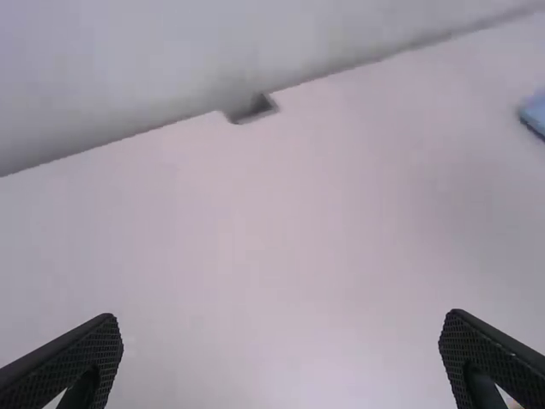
Q1. Depth reading at pixel (75, 65), in centimetres? Digits only.
A1. 28.3

Q2. How far is pixel (272, 94) from where the picture was taken, in centimetres? Digits only.
A2. 41.0

Q3. From where the camera stands, is pixel (346, 355) or pixel (275, 151) closer?
A3. pixel (346, 355)

Q4. How far would I have to move to get from pixel (346, 355) to pixel (75, 65) in a straight line, in centimetres? Digits only.
A4. 32.1

Q5. Give the 3D distance separating pixel (33, 114) and pixel (52, 228). Measure in centimetres. Digits only.
A5. 10.4

